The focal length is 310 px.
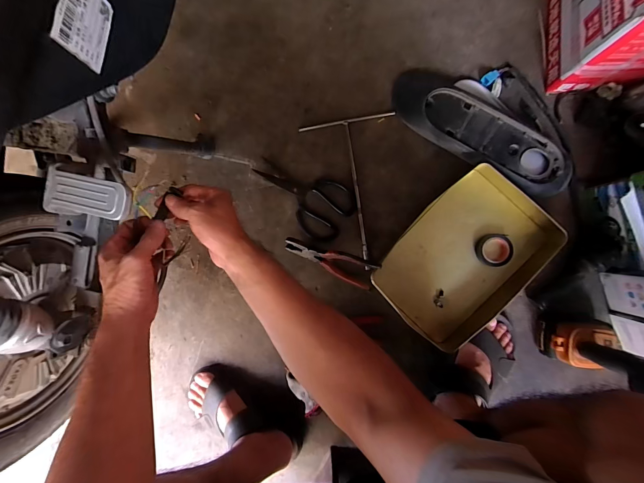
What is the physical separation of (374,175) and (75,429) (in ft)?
1.875

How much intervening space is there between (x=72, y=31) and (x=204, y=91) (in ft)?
1.193

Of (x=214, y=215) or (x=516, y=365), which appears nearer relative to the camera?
(x=214, y=215)

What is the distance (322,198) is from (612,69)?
550mm

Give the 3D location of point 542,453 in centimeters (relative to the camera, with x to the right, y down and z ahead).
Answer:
(17.0, 16.3, 24.2)

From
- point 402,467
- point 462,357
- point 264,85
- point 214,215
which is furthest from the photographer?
point 264,85

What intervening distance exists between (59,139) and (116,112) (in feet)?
1.039

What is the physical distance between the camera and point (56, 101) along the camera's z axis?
32.4 cm

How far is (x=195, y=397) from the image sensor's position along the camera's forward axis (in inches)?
25.34

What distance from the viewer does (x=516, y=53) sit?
0.623m

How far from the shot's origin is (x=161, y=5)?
449 mm

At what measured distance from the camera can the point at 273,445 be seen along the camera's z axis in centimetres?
58.3

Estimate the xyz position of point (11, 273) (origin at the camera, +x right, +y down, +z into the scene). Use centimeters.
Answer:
(-38.7, 4.0, 39.1)

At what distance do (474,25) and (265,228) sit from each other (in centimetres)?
59.6

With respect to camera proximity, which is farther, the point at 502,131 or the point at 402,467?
the point at 502,131

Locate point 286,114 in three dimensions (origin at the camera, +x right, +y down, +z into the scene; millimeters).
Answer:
(-72, -263, 651)

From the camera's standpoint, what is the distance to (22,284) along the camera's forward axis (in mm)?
404

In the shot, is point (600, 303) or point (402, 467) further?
point (600, 303)

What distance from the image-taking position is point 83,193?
0.331 metres

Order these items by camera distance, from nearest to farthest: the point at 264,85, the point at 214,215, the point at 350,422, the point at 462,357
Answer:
1. the point at 350,422
2. the point at 214,215
3. the point at 462,357
4. the point at 264,85

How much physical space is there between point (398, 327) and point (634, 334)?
0.420 metres

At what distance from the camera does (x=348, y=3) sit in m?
0.654

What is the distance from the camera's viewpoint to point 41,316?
329mm
